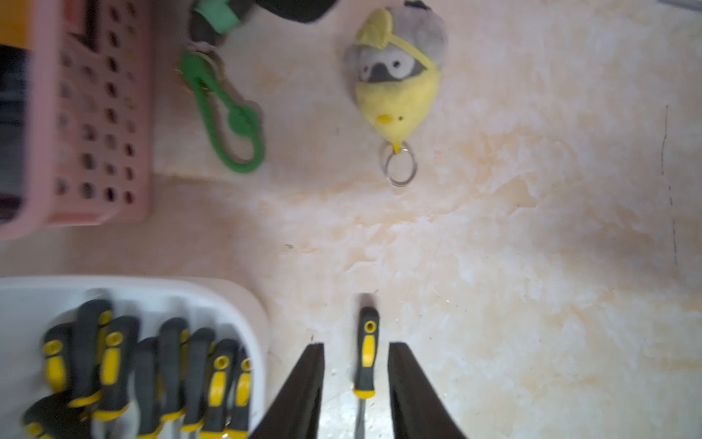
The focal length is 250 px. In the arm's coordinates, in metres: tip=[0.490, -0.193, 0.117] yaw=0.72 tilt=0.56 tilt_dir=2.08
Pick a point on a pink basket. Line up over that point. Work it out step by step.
Pink basket: at (89, 133)
Where the gripper would land: (337, 295)
Offset right in the picture ≈ -0.137 m
Offset up in the picture ≈ 0.096 m
Picture right, in the arm's axes = (cos(yaw), sin(yaw)) = (cos(0.72), sin(0.72)) = (0.752, 0.659)
Picture up, in the arm's axes = (-sin(yaw), cos(yaw)) = (-0.659, 0.752)
Move = offset right × picture right + offset up × picture up = -0.137 × (0.752, 0.659) + 0.096 × (-0.659, 0.752) = (-0.166, -0.018) m
Target = tip + move = (0.490, -0.193) + (-0.166, -0.018) = (0.324, -0.211) m
Distance to move = √((-0.166)² + (-0.018)²) = 0.167 m
Already lined up (within 0.02 m)? 0.167 ≥ 0.02, so no
